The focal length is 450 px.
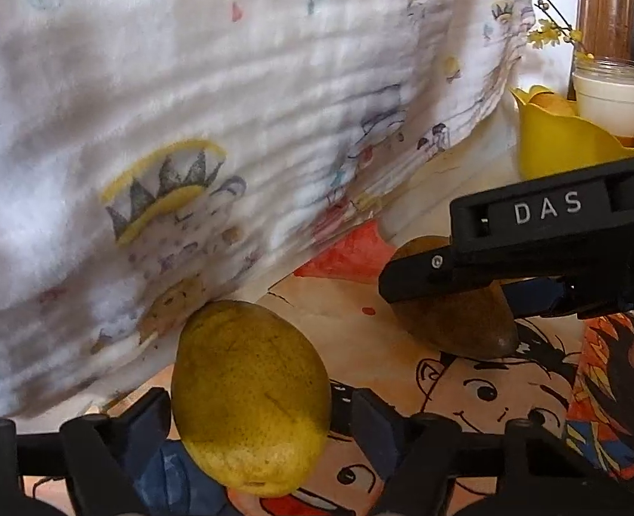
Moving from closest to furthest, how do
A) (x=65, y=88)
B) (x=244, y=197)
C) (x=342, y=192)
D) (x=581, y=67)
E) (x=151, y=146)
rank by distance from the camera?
(x=65, y=88)
(x=151, y=146)
(x=244, y=197)
(x=342, y=192)
(x=581, y=67)

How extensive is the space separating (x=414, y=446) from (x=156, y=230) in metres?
0.08

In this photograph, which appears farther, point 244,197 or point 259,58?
point 244,197

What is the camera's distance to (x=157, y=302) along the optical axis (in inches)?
4.70

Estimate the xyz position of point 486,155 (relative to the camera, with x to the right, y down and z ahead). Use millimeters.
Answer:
(182, -109, 440)

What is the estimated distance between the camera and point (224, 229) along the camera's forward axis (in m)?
0.13

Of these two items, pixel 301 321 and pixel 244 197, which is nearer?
pixel 244 197

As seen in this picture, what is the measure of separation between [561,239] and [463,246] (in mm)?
31

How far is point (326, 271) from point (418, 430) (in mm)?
153

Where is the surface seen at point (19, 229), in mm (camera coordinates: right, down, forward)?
(-54, -6, 68)

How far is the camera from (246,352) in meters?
0.13

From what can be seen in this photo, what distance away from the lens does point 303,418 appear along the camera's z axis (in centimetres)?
12.1

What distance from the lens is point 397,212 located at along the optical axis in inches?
12.19

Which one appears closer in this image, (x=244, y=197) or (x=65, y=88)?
(x=65, y=88)

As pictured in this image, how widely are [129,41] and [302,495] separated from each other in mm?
148

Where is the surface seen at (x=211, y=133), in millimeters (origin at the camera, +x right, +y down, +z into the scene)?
(-24, -30, 101)

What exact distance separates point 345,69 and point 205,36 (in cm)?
6.1

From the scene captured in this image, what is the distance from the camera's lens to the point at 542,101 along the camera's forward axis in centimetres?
36.3

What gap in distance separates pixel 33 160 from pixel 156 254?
45 millimetres

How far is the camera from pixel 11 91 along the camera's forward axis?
57mm

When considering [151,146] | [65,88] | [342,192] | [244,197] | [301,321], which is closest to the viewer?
[65,88]

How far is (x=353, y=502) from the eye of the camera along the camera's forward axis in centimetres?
14.2

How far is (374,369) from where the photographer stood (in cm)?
20.1
